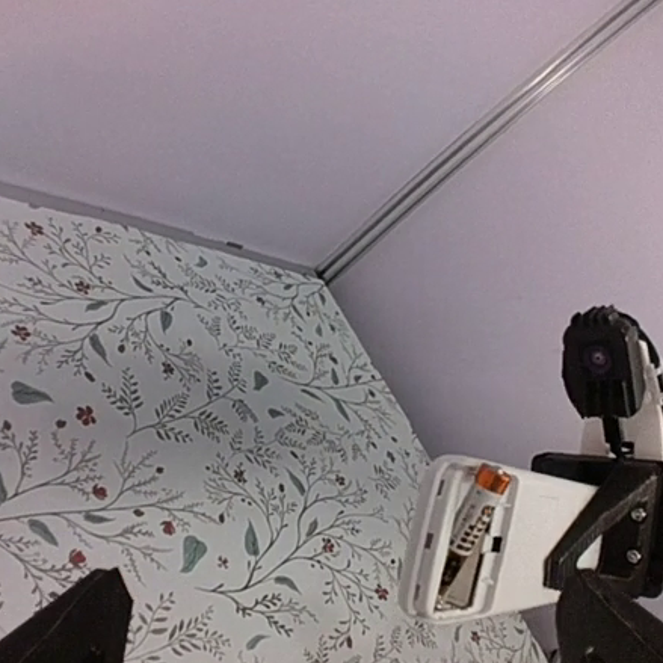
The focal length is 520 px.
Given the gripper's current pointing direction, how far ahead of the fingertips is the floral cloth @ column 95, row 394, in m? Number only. 0.247
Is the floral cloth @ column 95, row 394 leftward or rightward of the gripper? left
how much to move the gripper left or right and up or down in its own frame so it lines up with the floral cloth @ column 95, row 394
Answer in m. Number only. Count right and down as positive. [-0.187, 0.100]
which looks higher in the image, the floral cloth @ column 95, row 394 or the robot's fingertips the floral cloth @ column 95, row 394
